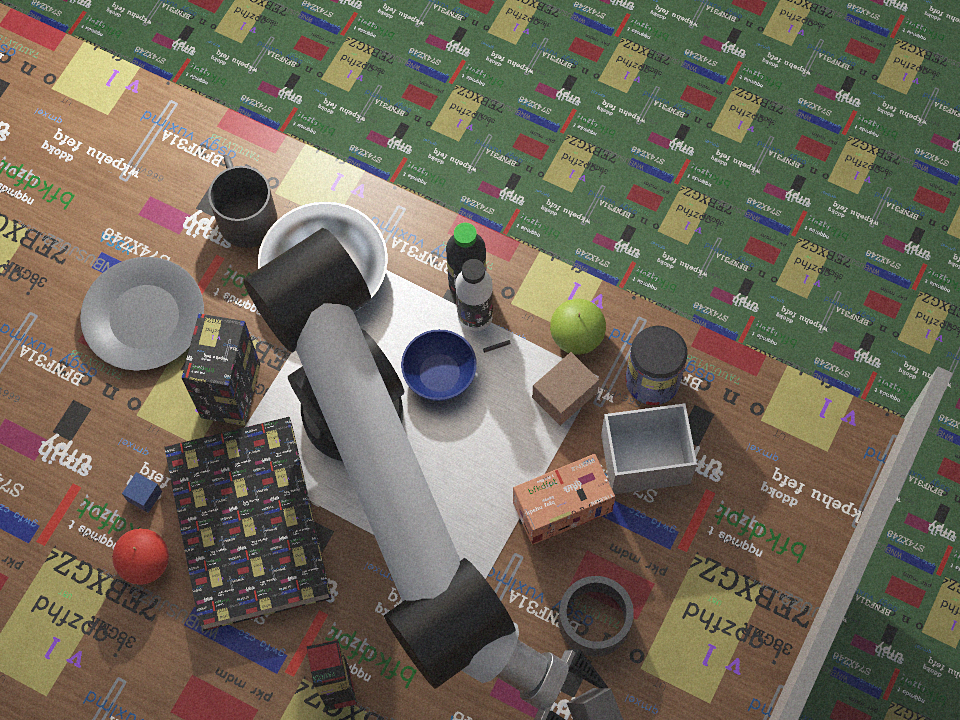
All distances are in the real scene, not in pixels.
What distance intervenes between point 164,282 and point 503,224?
1.022m

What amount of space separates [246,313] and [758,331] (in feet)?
3.832

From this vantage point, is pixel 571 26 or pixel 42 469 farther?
pixel 571 26

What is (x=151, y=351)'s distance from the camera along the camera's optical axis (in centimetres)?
235.5

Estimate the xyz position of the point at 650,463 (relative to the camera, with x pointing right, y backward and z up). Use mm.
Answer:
(227, -2292, -138)

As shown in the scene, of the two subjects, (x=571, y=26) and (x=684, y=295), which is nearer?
(x=684, y=295)

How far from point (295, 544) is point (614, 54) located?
5.065 ft

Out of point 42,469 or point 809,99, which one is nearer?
point 42,469

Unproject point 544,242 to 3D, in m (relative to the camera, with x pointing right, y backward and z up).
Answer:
(0.123, -3.265, 0.223)

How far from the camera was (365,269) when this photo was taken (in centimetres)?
239.4

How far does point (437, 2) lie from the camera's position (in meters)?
3.465

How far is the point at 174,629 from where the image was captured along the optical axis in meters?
2.221

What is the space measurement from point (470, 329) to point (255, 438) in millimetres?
330

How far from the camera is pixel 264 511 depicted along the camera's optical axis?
2.244 m

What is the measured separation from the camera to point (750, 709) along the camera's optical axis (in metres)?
2.173

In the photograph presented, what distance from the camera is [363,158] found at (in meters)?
3.336

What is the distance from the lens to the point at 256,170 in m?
2.368
